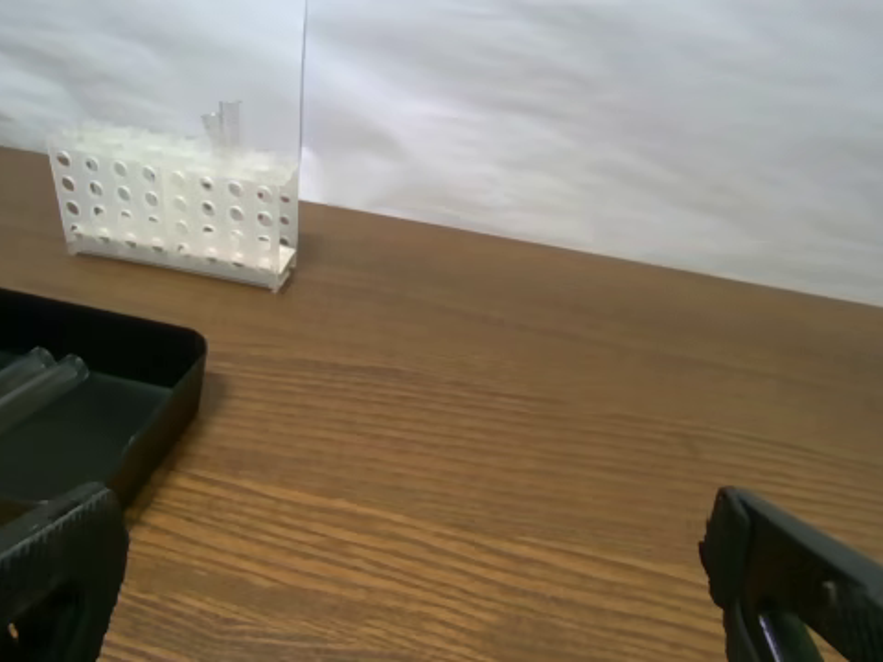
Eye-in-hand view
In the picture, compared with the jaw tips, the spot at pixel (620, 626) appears lower.
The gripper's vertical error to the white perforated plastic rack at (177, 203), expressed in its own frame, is 5.5 cm down.
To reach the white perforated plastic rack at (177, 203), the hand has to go left.
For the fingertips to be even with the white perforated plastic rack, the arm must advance 38.1 cm.
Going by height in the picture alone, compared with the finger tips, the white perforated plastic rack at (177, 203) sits higher.
